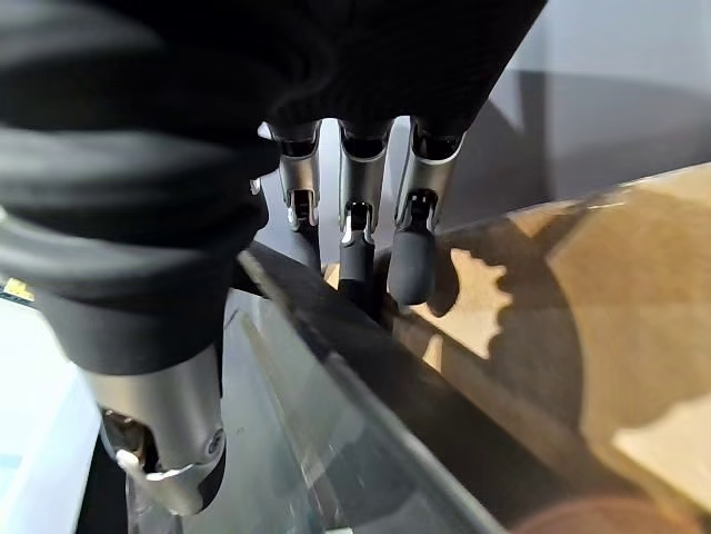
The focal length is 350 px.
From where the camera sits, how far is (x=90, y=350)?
0.200ft

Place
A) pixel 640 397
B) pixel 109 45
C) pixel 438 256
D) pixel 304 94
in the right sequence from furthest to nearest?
pixel 438 256 → pixel 640 397 → pixel 304 94 → pixel 109 45

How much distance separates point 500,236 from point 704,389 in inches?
2.72

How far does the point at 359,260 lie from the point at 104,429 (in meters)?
0.112

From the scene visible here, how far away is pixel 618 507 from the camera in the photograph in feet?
0.285

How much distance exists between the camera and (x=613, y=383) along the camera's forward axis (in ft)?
0.307

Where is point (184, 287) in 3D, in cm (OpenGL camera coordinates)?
(-2.6, -0.1, -5.8)

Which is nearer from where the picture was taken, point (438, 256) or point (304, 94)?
point (304, 94)

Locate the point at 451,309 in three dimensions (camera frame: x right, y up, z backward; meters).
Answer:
(0.044, -0.010, -0.138)

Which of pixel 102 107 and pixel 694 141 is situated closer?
pixel 102 107

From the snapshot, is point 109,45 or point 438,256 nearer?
point 109,45

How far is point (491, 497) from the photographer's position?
0.072 metres

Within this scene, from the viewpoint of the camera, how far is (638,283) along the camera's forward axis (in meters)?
0.093

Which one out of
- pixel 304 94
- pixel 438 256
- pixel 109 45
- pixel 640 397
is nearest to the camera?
pixel 109 45

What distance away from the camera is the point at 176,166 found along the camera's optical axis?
0.157 ft

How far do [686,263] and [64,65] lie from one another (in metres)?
0.126

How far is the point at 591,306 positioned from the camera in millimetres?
101

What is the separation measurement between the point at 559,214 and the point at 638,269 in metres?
0.028

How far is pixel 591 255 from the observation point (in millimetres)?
103

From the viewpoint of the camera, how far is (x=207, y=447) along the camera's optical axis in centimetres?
8.4

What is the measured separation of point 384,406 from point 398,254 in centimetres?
6.7

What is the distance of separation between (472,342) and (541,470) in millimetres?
47

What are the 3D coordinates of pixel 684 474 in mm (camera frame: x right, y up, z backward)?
(79, -44, -79)
